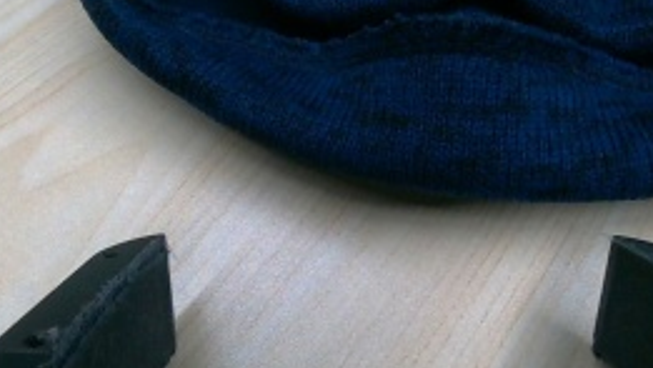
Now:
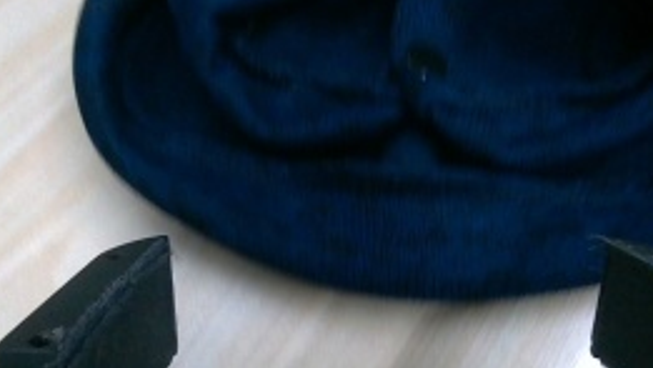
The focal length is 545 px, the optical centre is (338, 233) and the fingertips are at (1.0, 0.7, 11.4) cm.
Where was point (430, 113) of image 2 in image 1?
out of view
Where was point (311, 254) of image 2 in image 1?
[347, 133]
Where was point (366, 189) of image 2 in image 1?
[422, 51]
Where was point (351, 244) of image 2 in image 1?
[400, 120]
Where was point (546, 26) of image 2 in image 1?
out of view
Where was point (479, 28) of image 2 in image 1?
out of view
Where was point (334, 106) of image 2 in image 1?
out of view
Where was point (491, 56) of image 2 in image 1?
out of view
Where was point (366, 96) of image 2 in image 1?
out of view
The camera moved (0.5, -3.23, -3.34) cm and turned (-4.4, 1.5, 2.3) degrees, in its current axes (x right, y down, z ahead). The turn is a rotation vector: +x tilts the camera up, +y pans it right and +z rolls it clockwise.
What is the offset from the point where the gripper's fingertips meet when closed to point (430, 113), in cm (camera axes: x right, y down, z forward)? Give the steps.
In image 1: out of view, so can't triangulate
Depth ≈ 14.2 cm
Right of the camera = (x - centre x) · depth / focal length = (430 - 338) · 14.2 / 545 = 2.4 cm
Down from the camera = (y - centre y) · depth / focal length = (113 - 233) · 14.2 / 545 = -3.1 cm
From the fingertips = (right, down, depth) - fingertips = (2.4, -3.1, 14.2) - (1.0, 0.7, 11.4) = (1.4, -3.8, 2.8) cm
Between the fingers? no
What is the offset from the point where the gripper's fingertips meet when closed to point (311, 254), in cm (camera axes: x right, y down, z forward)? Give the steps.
In image 1: (347, 133)
Lens distortion: small
Without the rotation = (347, 133) rotated by (4.4, -1.5, -2.3) degrees = (328, 89)
Disparity in y = 89 - 254 = -165 px
Pixels from centre = 89 - 233 = -144 px
Depth = (focal length · move down - pixels from centre · move ahead) / disparity = (545 · (-3.23) - (-144) · (-3.34)) / (-165) = (-1760.35 - 480.96) / (-165) = -2241.31 / (-165) = 13.6 cm
Right of the camera = (x - centre x) · depth / focal length = (311 - 338) · 13.6 / 545 = -0.7 cm
Down from the camera = (y - centre y) · depth / focal length = (254 - 233) · 13.6 / 545 = 0.5 cm
From the fingertips = (right, down, depth) - fingertips = (-0.7, 0.5, 13.6) - (1.0, 0.7, 11.4) = (-1.7, -0.2, 2.2) cm
Between the fingers? no
